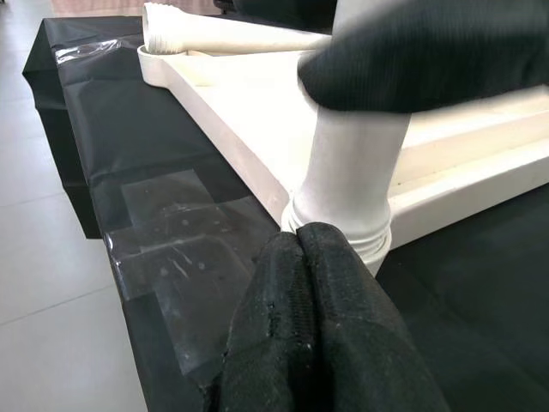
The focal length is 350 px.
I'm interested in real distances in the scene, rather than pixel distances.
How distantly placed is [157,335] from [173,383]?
0.89 inches

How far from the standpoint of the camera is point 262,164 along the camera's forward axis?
0.200 m

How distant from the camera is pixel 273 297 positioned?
0.064 m

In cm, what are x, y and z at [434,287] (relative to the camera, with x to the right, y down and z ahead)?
(8.0, 4.1, 18.0)

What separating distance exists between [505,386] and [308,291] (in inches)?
5.09

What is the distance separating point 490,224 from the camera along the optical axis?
0.735ft

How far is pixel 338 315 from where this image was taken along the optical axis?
0.061 meters

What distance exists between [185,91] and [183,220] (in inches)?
5.99

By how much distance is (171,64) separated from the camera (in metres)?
0.329

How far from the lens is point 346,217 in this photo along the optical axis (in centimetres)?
14.0

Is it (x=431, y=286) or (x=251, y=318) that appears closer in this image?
(x=251, y=318)

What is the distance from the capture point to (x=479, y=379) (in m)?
0.144

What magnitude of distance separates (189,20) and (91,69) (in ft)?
0.427

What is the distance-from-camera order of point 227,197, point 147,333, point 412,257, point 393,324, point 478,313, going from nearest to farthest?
point 393,324 < point 147,333 < point 478,313 < point 412,257 < point 227,197

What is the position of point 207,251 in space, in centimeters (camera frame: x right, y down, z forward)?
(-4.0, 2.3, 18.8)

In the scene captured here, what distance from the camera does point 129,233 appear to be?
193 millimetres

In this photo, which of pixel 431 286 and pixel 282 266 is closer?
pixel 282 266

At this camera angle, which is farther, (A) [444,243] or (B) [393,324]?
(A) [444,243]

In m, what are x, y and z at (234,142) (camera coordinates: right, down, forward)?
(-0.031, -0.044, 0.231)

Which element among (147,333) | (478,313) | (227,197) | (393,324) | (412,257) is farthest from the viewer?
(227,197)

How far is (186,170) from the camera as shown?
24.7cm

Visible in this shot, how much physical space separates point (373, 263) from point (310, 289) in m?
0.094

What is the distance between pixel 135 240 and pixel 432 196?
163 millimetres
